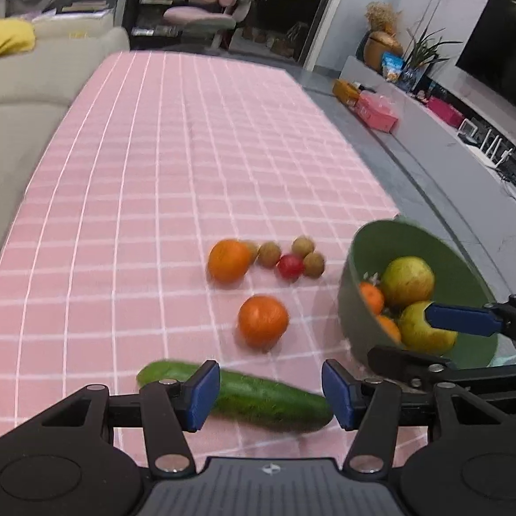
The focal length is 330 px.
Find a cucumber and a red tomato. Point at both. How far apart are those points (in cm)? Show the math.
Cucumber: at (260, 397), depth ~ 24.0 cm
Red tomato: at (290, 266), depth ~ 35.4 cm
Offset across the image ~ 10.9 cm
Depth offset = 35.4 - 24.0 = 11.4 cm
Straight-line distance = sqrt(offset across the image**2 + depth offset**2) = sqrt(10.9**2 + 11.4**2) = 15.8 cm
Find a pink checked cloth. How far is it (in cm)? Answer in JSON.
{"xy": [180, 148], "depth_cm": 47.5}
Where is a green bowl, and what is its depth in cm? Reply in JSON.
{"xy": [362, 254], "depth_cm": 35.4}
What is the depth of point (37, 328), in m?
0.25
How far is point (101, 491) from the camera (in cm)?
4.7
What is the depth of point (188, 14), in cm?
149.6
